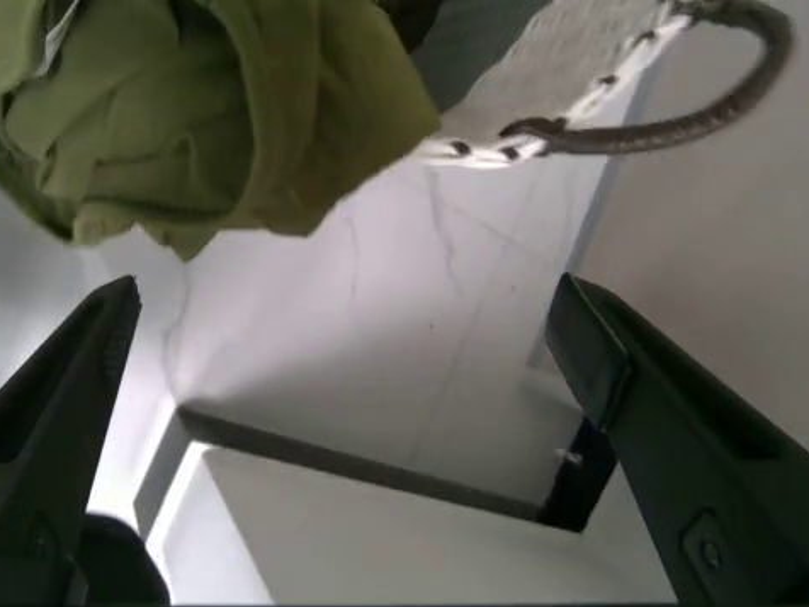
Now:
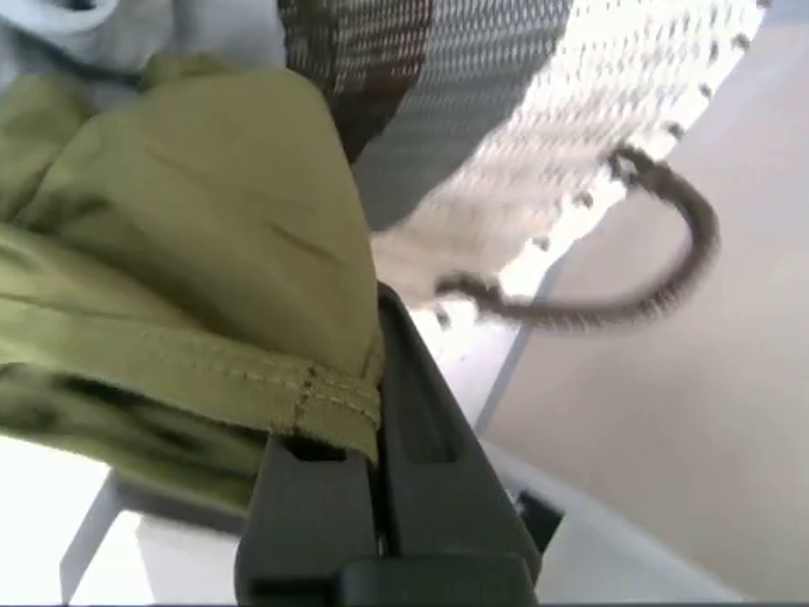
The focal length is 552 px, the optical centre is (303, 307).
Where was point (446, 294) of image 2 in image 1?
[511, 136]
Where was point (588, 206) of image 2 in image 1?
[652, 40]
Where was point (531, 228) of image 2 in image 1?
[590, 72]
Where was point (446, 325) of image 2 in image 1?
[513, 159]
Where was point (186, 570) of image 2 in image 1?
[259, 489]
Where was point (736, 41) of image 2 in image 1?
out of view
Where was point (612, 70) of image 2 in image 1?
out of view
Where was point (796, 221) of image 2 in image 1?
out of view
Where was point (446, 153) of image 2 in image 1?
[491, 41]
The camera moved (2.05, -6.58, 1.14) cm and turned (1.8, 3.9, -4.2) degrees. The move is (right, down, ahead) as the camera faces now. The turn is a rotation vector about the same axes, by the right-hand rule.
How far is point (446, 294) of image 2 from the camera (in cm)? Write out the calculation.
Match in image 1: (511, 136)
Lens distortion: small
Corrected for the turn = (511, 136) rotated by (-1.8, -3.9, 4.2) degrees = (478, 172)
Parallax in y = 172 - 294 = -122 px
Pixels from centre = 172 - 307 = -135 px
Depth = (focal length · move down - pixels from centre · move ahead) / parallax = (552 · (-6.58) - (-135) · 1.14) / (-122) = (-3632.16 - (-153.9)) / (-122) = -3478.26 / (-122) = 28.5 cm
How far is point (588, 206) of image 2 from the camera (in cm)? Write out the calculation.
Match in image 1: (652, 40)
Lens distortion: small
Corrected for the turn = (652, 40) rotated by (-1.8, -3.9, 4.2) degrees = (614, 95)
Parallax in y = 95 - 206 = -111 px
Pixels from centre = 95 - 307 = -212 px
Depth = (focal length · move down - pixels from centre · move ahead) / parallax = (552 · (-6.58) - (-212) · 1.14) / (-111) = (-3632.16 - (-241.68)) / (-111) = -3390.48 / (-111) = 30.5 cm
